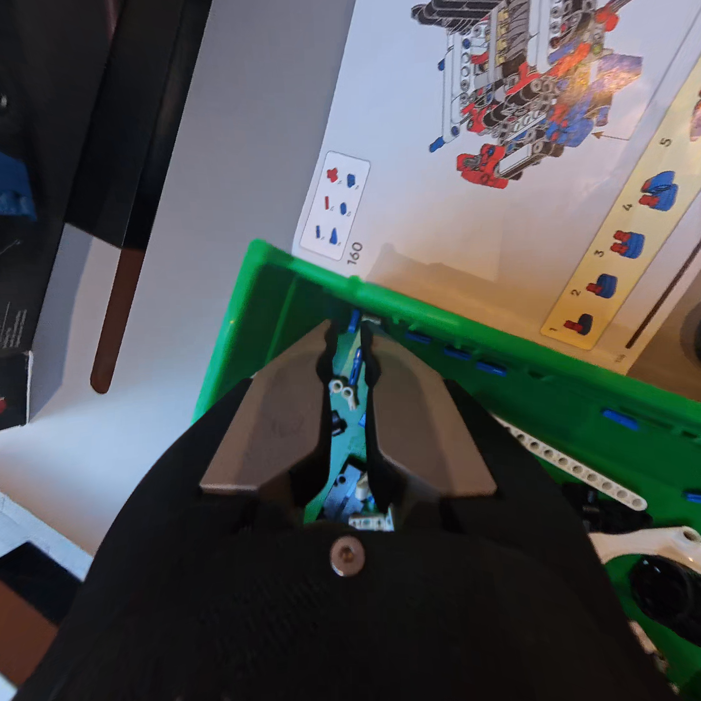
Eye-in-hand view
does the point at (48, 521) exceed 0.2 meters in distance from the camera

yes

From the viewpoint of this shot, is the point at (328, 245) under 0.1 meters away?

no

Give me the depth of the point at (343, 227). Tell me briefly.

Close to 0.174 meters.

Give me the range from the camera to the point at (180, 471). Tell me briefly.

Somewhere near 0.067 meters.

The point at (650, 504): less than 0.3 meters from camera?

yes

What's the z-distance of the point at (420, 431) from the camera? Tell me briefly.

Around 0.077 meters.

What depth would a depth sensor at the camera report for the point at (437, 132)? Tell me briefly.

Close to 0.148 meters.

